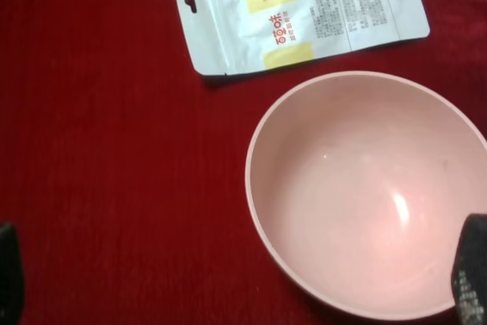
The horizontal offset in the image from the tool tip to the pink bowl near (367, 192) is 9.9 cm to the right.
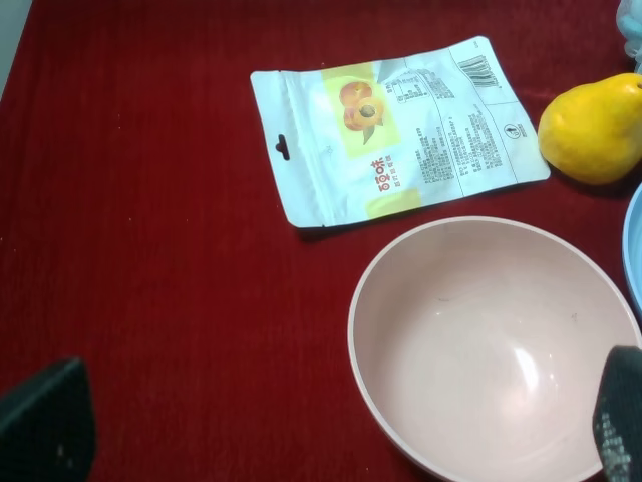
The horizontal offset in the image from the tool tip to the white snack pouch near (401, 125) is 5.4 cm to the right.
